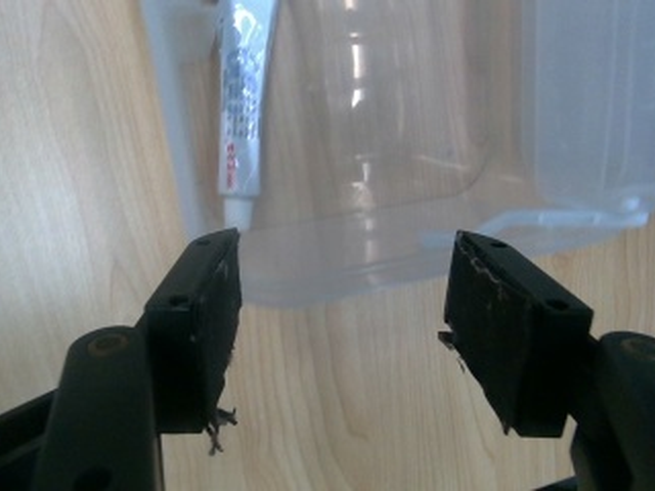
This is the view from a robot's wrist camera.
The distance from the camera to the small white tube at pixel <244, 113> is 0.23 meters.
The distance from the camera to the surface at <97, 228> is 0.22 meters.
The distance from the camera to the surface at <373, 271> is 0.28 meters.
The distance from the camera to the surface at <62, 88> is 0.21 meters.
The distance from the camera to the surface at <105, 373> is 0.06 meters.
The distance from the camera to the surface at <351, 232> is 0.27 meters.
